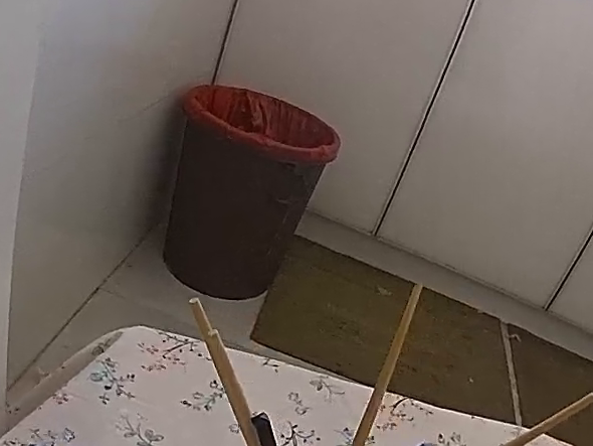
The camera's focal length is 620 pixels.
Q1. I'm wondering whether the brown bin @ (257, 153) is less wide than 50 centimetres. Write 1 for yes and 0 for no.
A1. 1

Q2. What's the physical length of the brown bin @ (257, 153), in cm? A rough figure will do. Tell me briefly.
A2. 37 centimetres or so.

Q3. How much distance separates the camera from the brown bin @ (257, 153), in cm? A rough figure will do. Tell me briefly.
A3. Roughly 89 centimetres from the viewpoint.

